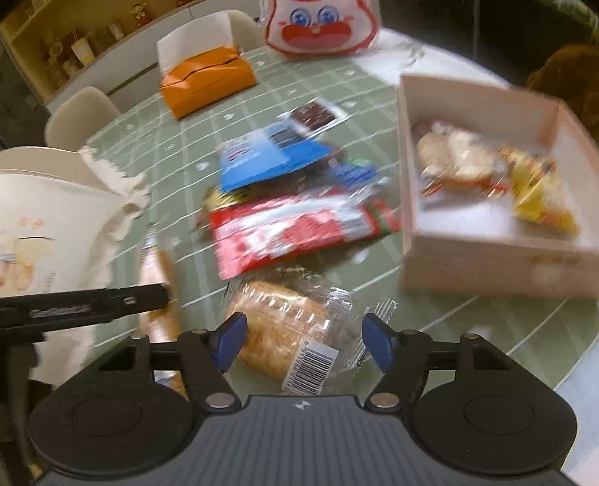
Depth of the spot at pixel 181,355 from the viewer, in centimeters? Just the number.
7.6
Say the depth of the spot at pixel 394,429. Give it in centimeters. Just the number.
4.7
how far apart the spot at pixel 461,42 and the spot at pixel 218,336
Give it in centimeters. Just the number.
249.0
Pick the farther one: the spot at pixel 283,119 or the spot at pixel 218,336.
spot at pixel 283,119
What depth does the camera see the spot at pixel 216,308 at, in centimeters? Just the number.
21.2
From the camera, how far is the spot at pixel 461,42, in centimeters? Just the number.
143.7
